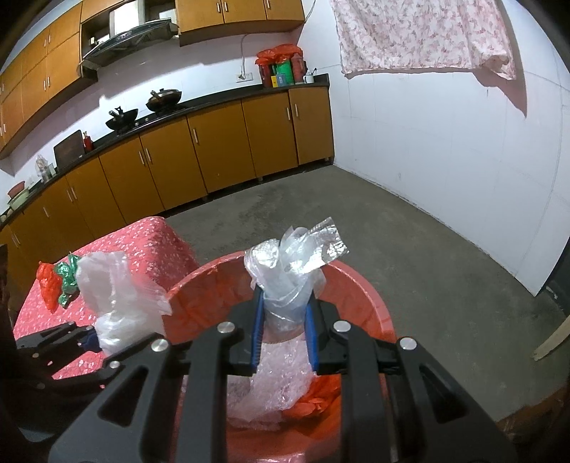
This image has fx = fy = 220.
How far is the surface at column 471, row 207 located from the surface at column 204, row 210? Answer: Straight line: 68.2 inches.
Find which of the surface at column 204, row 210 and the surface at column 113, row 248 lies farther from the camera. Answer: I think the surface at column 204, row 210.
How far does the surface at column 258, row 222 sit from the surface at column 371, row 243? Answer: Just about 26.4 inches.
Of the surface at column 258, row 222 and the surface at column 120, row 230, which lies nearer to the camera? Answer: The surface at column 120, row 230.
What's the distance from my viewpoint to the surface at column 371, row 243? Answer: I'd say 40.2 inches.
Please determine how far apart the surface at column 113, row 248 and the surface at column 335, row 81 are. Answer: They're about 70.2 inches apart.
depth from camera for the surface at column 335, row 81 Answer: The depth is 55.0 inches.
